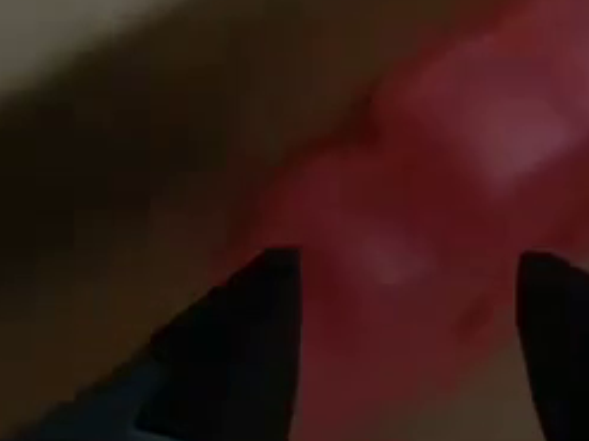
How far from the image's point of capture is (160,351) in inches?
2.99

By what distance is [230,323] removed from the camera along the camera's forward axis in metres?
0.082

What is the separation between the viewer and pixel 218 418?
0.211ft

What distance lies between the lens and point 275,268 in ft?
0.323

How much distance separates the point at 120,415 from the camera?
0.064 metres

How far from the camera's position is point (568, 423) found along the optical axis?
0.292ft
